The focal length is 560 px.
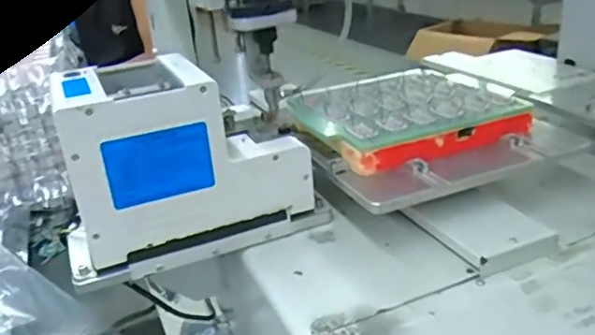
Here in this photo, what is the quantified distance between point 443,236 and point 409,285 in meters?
0.07

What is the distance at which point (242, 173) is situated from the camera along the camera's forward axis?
0.49m

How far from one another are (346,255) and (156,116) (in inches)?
7.86

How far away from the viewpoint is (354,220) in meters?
0.54

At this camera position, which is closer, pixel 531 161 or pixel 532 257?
pixel 532 257

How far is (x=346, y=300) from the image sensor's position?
431 mm

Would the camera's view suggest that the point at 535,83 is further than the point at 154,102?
Yes

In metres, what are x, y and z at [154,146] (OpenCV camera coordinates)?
(-0.114, -0.017, 0.446)

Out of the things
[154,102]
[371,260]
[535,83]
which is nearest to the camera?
[154,102]

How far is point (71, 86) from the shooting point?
461 mm

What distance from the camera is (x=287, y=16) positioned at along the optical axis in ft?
1.60

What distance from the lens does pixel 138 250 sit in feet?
1.54

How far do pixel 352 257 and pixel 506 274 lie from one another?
0.413 feet

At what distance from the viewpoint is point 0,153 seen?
0.72 metres

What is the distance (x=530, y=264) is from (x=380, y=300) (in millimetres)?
130

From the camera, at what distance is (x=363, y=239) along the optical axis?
1.674 ft

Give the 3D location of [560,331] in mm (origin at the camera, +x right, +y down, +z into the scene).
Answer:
(200, 125, 423)

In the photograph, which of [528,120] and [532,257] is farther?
[528,120]

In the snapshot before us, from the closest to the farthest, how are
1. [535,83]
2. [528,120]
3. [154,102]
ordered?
1. [154,102]
2. [528,120]
3. [535,83]

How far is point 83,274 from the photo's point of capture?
1.538ft

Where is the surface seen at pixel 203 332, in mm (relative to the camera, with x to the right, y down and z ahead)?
(-108, 190, 642)

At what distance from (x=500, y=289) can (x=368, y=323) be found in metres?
0.11

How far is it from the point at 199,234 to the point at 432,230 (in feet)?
0.67
